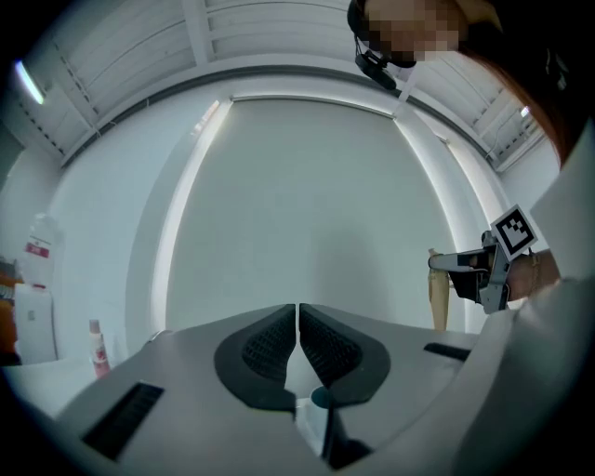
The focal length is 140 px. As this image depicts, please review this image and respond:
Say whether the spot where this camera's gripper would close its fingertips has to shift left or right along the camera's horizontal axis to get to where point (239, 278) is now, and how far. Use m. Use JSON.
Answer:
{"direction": "left", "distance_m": 0.208}

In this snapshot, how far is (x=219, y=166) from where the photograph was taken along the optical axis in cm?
63.0

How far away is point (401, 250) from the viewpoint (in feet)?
1.889

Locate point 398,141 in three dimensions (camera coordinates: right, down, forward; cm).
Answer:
(89.1, -82.9, 93.3)

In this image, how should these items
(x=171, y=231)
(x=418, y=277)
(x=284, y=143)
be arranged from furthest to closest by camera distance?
(x=284, y=143)
(x=418, y=277)
(x=171, y=231)

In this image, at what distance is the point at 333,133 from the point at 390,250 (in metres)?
0.829

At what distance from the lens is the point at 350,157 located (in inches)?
29.41

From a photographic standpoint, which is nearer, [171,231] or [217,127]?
[171,231]

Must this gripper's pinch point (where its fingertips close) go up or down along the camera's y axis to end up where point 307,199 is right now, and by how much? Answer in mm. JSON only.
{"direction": "up", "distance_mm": 216}

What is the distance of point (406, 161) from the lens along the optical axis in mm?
841

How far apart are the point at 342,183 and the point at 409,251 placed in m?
0.475

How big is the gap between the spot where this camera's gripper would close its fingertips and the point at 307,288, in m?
0.393

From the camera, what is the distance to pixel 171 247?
45.7 centimetres

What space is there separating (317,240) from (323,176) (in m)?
0.344

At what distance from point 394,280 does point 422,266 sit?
0.219 meters

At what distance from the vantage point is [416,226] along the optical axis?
2.095 feet

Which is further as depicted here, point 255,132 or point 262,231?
point 255,132

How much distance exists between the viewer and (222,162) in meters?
0.643

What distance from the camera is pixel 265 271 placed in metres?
0.484

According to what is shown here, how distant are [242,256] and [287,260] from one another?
16.8cm

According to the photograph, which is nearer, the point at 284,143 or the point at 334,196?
the point at 334,196

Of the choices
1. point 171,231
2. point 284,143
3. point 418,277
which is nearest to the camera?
point 171,231

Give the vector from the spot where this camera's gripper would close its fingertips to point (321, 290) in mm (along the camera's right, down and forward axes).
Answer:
(81, 141, 372)

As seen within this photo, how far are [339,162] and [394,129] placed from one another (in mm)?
1007

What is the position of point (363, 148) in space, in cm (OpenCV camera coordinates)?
(44.7, -59.2, 80.3)

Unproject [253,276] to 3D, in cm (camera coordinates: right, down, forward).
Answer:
(-15.1, 14.2, 47.2)

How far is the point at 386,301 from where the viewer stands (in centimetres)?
48.9
